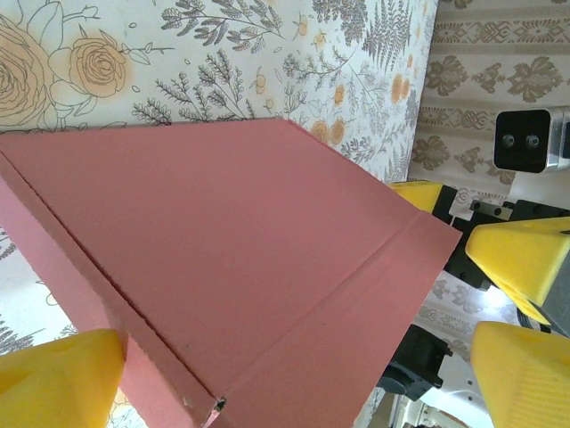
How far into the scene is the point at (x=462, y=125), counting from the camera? 62.8 centimetres
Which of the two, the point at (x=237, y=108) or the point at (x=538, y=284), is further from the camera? The point at (x=237, y=108)
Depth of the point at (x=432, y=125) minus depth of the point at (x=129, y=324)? 57.0 centimetres
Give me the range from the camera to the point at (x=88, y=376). 8.0 centimetres
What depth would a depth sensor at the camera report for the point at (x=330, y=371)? 9.8 centimetres
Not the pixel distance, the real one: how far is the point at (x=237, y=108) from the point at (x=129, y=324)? 18.7 centimetres
